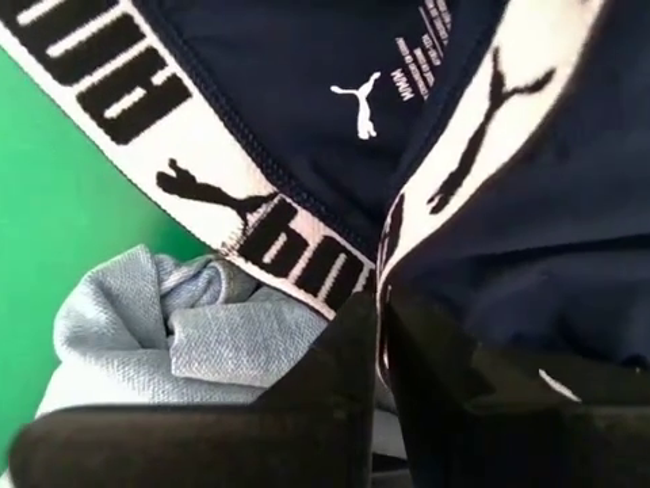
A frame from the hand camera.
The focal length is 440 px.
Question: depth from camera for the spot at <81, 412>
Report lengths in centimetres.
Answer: About 3.6 cm from the camera.

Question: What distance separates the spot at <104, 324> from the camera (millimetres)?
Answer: I'd estimate 118 mm.

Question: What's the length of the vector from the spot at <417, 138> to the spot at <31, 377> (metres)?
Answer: roughly 0.195 m

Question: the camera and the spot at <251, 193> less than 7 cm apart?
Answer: Nope

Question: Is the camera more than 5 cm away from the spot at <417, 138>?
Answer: Yep

